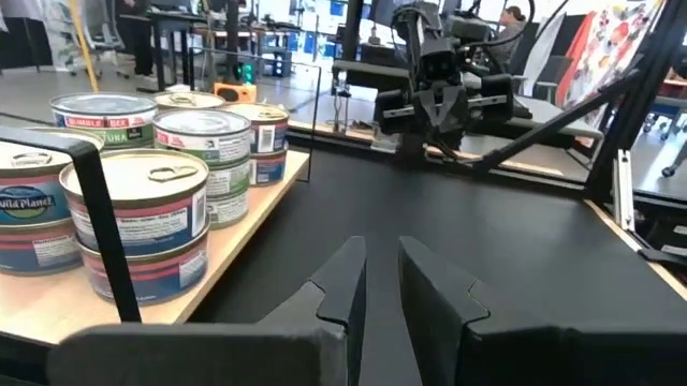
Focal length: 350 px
**Question:** How far off is the tin @ (39, 250) from the hand's fingertips in centimeters? Tell me briefly.
**Answer:** roughly 25.5 cm

**Question:** If the hand keeps moving straight where it points, how far until the fingertips are level with the can @ (156, 178) in centimeters? Tell me briefly.
**Answer:** Around 12.3 cm to go.

**Question:** Need the left-right offset of the can @ (156, 178) wrt the fingertips. Use centimeters. Tell me briefly.
**Answer:** Estimate: 13.7 cm left.

